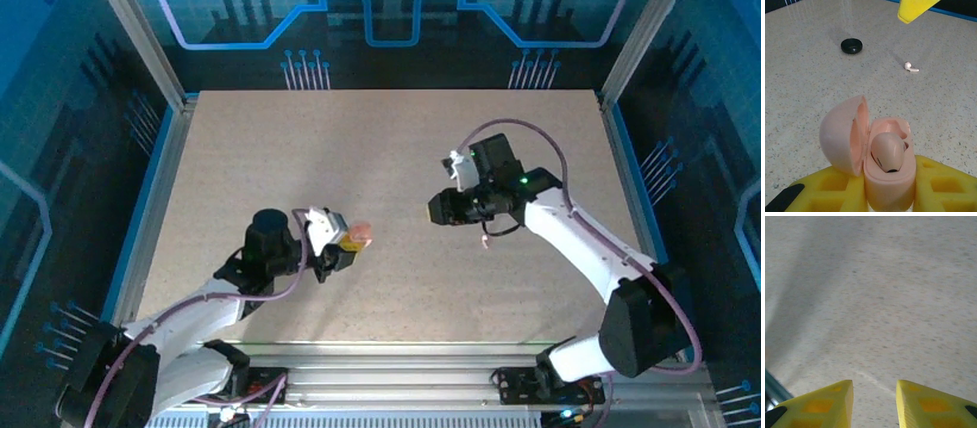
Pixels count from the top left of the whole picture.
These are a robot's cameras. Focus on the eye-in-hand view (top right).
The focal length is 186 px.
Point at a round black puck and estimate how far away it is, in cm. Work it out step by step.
Location: (851, 46)
Endpoints: (840, 46), (862, 46)
Span in pixels = 862 − 840 = 22 px
Actual span ≈ 4.8 cm
Depth = focal length × actual span / span in pixels = 186 × 4.8 / 22 = 40.6 cm
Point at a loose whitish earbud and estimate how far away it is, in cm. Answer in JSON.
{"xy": [908, 66], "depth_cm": 38.2}
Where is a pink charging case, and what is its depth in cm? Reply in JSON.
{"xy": [887, 180], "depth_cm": 6.2}
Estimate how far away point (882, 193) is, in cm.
6.4
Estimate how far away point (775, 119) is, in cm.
28.1
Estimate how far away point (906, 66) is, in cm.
38.2
